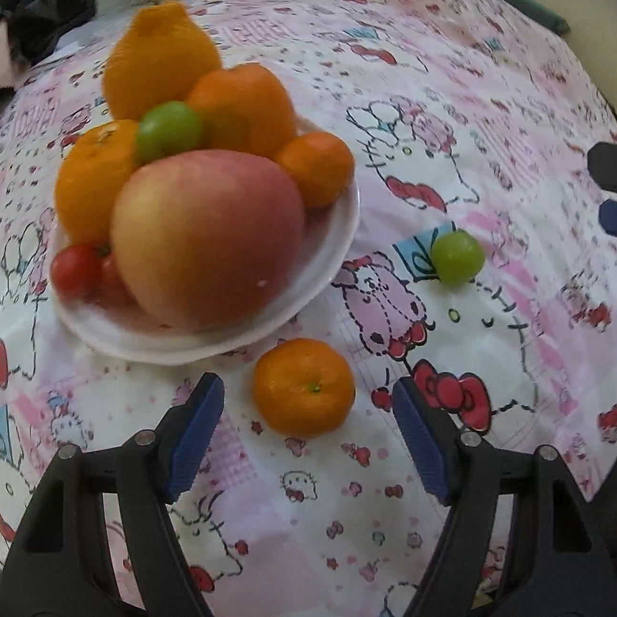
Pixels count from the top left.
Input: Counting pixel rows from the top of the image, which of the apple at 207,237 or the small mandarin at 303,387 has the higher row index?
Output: The small mandarin
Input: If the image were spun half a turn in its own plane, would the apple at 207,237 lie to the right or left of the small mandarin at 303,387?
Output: Right
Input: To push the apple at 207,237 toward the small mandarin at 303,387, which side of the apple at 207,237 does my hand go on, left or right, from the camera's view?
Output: Left
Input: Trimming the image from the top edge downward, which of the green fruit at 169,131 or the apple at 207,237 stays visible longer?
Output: The apple
